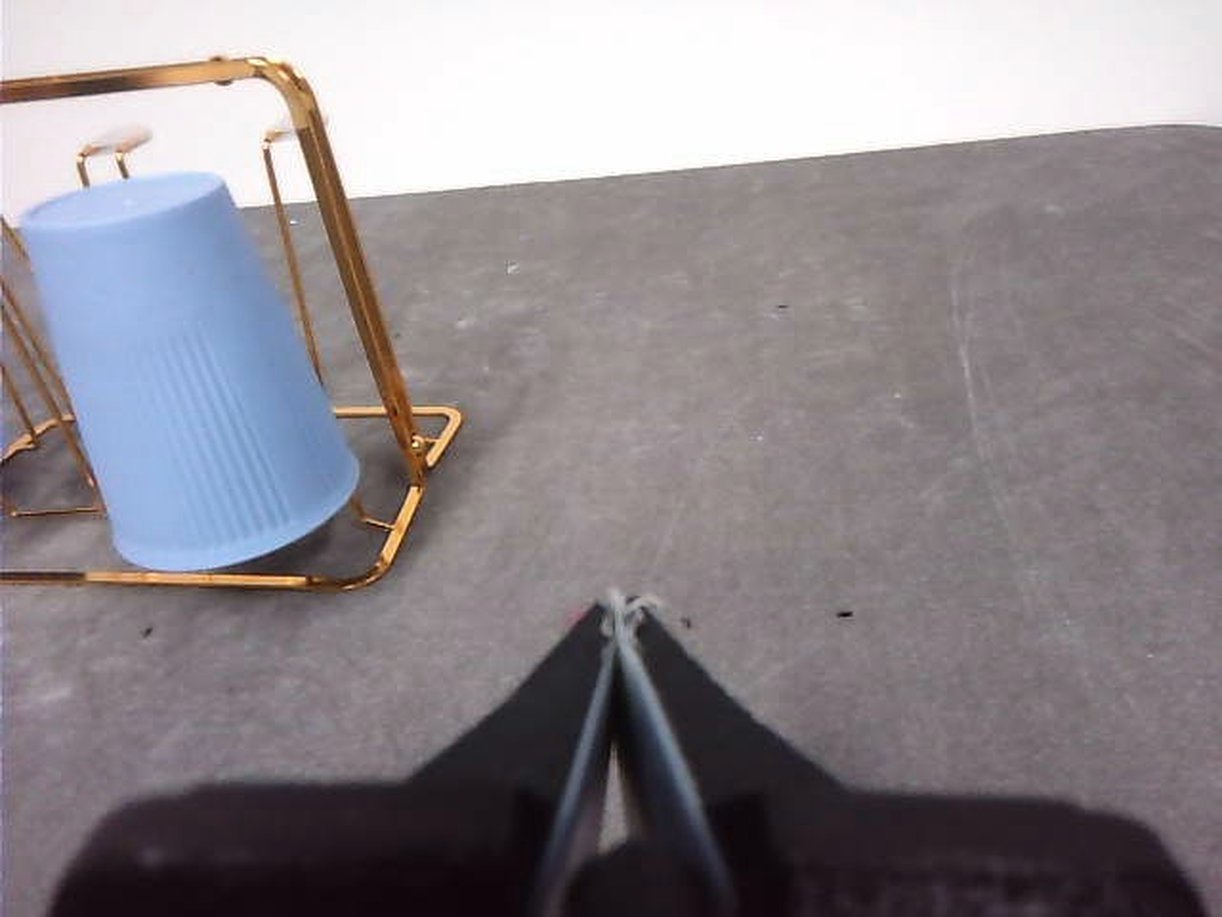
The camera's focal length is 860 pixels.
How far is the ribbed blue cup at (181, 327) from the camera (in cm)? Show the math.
Actual size ≈ 11.9 cm
Edge pixels: (134, 178), (253, 557)
Size in the image = √((253 − 134)² + (557 − 178)²) = 397 px
Depth = focal length × actual size ÷ size in the image = 860 × 11.9 ÷ 397 = 25.8 cm
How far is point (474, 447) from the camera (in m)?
0.391
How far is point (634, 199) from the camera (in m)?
0.659
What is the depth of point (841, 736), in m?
0.247
